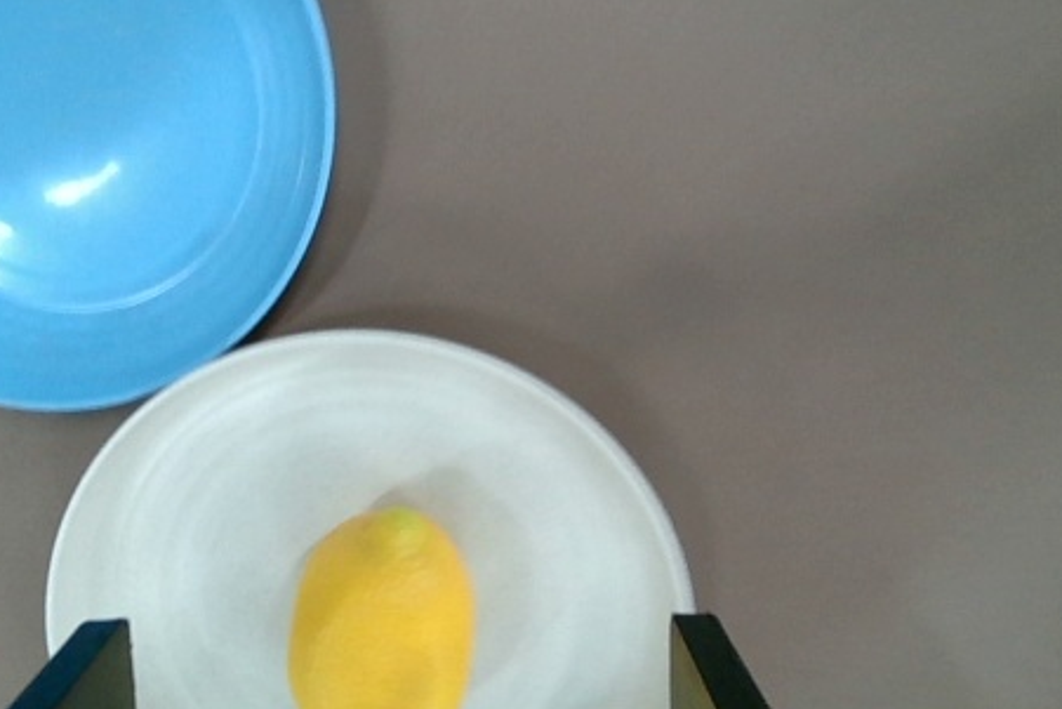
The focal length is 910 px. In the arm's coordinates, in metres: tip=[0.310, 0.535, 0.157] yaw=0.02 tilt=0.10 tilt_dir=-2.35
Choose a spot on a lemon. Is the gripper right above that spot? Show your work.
Lemon: pixel (382, 637)
Going straight down, the gripper lands at: (455, 405)
Offset right in the picture: about -0.021 m
Offset up in the picture: about -0.064 m
Picture right, in the arm's axes = (cos(yaw), sin(yaw)) = (cos(0.02), sin(0.02)) = (1.000, 0.020)
Picture up, in the arm's axes = (-sin(yaw), cos(yaw)) = (-0.020, 1.000)
Move = offset right * picture right + offset up * picture up = -0.021 * (1.000, 0.020) + (-0.064) * (-0.020, 1.000) = (-0.020, -0.064) m
Target = tip + move = (0.310, 0.535) + (-0.020, -0.064) = (0.290, 0.471) m
Distance to move = sqrt((-0.020)^2 + (-0.064)^2) = 0.067 m
Lined up (within 0.02 m)? 0.067 >= 0.02, so no
